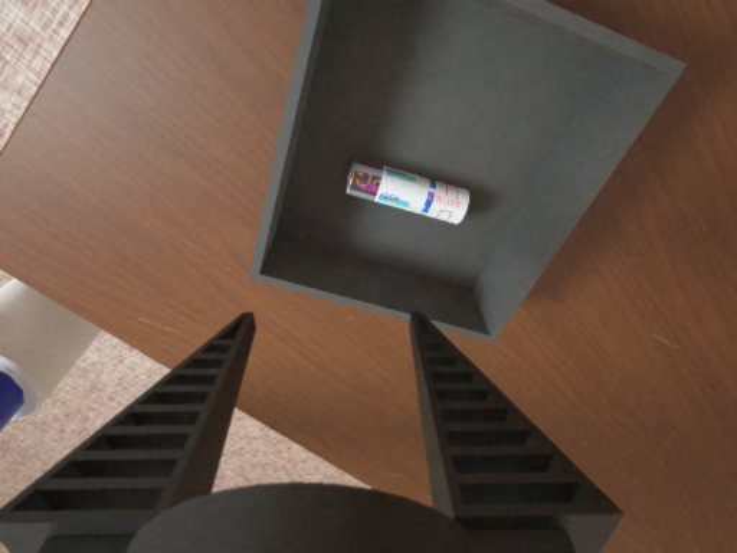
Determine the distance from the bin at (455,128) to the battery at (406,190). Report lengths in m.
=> 0.045m
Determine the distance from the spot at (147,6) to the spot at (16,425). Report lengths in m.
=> 1.769m
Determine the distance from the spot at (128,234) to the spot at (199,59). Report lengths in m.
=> 0.125m
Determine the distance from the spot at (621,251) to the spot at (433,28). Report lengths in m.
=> 0.193m
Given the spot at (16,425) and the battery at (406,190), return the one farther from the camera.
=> The spot at (16,425)
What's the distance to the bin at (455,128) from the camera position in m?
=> 0.232m
